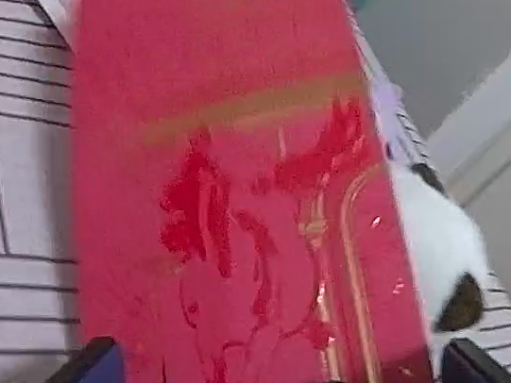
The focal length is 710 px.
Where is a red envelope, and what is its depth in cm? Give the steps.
Position in the image: (241, 219)
Endpoints: (73, 228), (392, 187)
Size in the image = sqrt((392 - 73)**2 + (228 - 187)**2) = 322 px
Actual size ~ 9.0 cm
Distance from the camera = focal length * actual size / size in the image = 710 * 9.0 / 322 = 19.8 cm
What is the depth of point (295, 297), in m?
0.174
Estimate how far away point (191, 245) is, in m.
0.185
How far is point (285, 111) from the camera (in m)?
0.194
